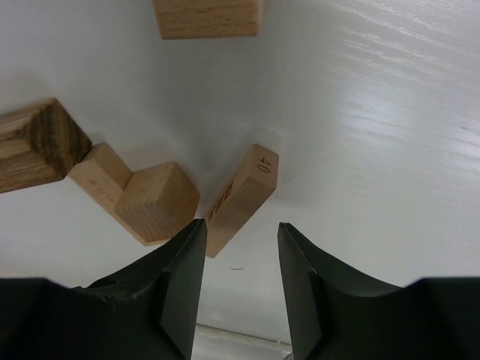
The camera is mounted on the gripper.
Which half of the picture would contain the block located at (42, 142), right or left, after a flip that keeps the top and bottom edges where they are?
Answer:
right
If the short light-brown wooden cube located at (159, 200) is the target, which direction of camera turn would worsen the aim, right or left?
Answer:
right
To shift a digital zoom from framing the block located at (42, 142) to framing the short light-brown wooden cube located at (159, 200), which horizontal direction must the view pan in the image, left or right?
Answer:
right
